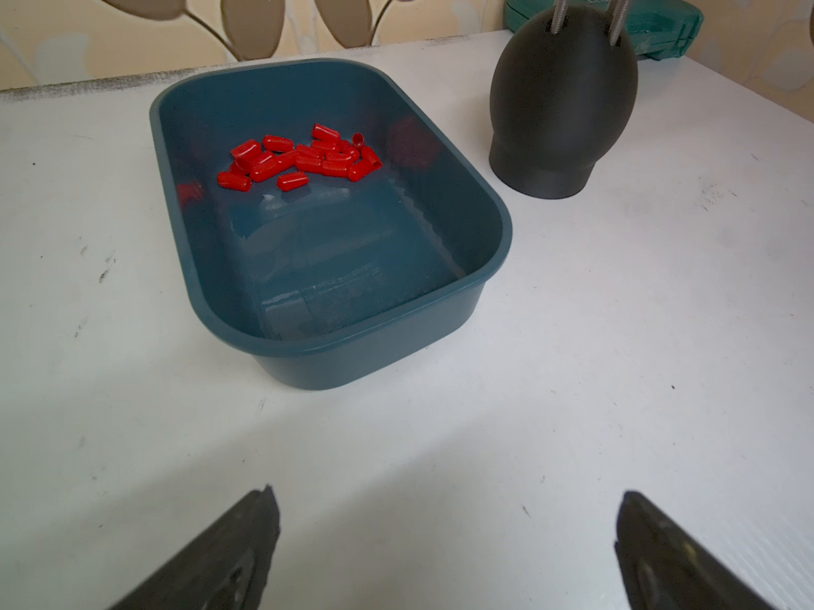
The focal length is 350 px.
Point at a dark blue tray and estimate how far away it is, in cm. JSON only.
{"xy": [337, 272], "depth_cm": 24.6}
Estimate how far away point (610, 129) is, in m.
0.271
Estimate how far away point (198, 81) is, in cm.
24.9
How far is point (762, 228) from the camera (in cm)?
32.7
